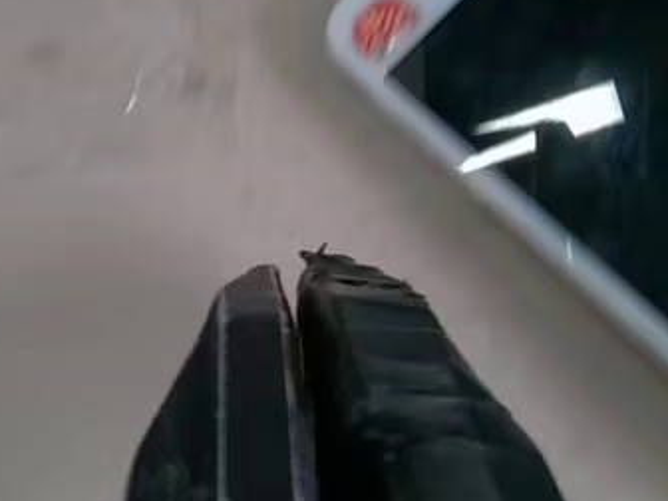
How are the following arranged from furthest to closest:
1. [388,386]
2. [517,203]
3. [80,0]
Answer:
[80,0]
[517,203]
[388,386]

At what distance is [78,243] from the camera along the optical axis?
0.125 metres

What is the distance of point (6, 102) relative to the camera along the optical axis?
140 mm

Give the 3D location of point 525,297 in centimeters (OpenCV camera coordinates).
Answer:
(2.6, 0.6, 11.5)

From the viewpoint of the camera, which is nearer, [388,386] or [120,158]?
[388,386]

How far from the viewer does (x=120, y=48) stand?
0.143 meters

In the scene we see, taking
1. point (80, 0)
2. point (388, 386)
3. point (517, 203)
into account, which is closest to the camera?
point (388, 386)

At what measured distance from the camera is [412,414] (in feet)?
0.211

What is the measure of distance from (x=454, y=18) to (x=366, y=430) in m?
0.089

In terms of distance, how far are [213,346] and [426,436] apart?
2.1 centimetres

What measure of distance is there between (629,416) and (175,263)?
0.067 meters

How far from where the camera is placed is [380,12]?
13.4cm

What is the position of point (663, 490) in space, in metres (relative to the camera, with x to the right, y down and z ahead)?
(0.040, 0.029, 0.104)

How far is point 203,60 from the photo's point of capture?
0.455ft

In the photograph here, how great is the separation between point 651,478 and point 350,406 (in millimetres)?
56

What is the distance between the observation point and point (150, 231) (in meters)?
0.125

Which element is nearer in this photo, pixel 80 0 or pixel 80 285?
pixel 80 285

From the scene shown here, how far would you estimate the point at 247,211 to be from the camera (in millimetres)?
125

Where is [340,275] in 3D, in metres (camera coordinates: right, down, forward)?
(0.001, 0.003, 0.092)

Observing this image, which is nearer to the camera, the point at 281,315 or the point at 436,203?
the point at 281,315

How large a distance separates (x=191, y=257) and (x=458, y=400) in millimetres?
66

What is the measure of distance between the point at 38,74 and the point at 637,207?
0.344ft

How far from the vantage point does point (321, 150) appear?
12.8cm
